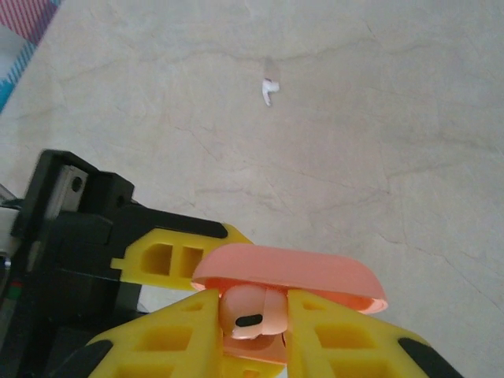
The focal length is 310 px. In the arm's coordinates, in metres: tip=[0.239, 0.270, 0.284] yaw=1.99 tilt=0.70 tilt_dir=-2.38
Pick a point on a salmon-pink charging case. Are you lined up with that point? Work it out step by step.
Salmon-pink charging case: pixel (291, 277)
Spot straight below the gripper: (253, 306)
Offset right in the image ≈ 0.013 m
Offset up in the image ≈ 0.009 m
Image right, in the arm's axes = (cos(yaw), sin(yaw)) = (cos(1.99), sin(1.99)) = (-0.407, 0.913)
Image up, in the arm's axes = (-sin(yaw), cos(yaw)) = (-0.913, -0.407)
Move = offset right * image right + offset up * image up = 0.013 * (-0.407, 0.913) + 0.009 * (-0.913, -0.407) = (-0.014, 0.008) m
Target = tip + move = (0.239, 0.270) + (-0.014, 0.008) = (0.225, 0.278) m
Distance to move = sqrt((-0.014)^2 + 0.008^2) = 0.016 m
Lined up (within 0.02 m)? 0.016 < 0.02, so yes
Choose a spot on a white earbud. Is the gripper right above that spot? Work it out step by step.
White earbud: pixel (268, 87)
Spot straight below the gripper: (253, 306)
Offset right in the image ≈ -0.047 m (measured parallel to the ground, though from here the point appears right of the landing spot)
Offset up in the image ≈ 0.218 m
Image right, in the arm's axes = (cos(yaw), sin(yaw)) = (cos(1.99), sin(1.99)) = (-0.407, 0.913)
Image up, in the arm's axes = (-sin(yaw), cos(yaw)) = (-0.913, -0.407)
Move = offset right * image right + offset up * image up = -0.047 * (-0.407, 0.913) + 0.218 * (-0.913, -0.407) = (-0.180, -0.132) m
Target = tip + move = (0.239, 0.270) + (-0.180, -0.132) = (0.059, 0.138) m
Distance to move = sqrt((-0.180)^2 + (-0.132)^2) = 0.223 m
Lined up (within 0.02 m)? 0.223 >= 0.02, so no
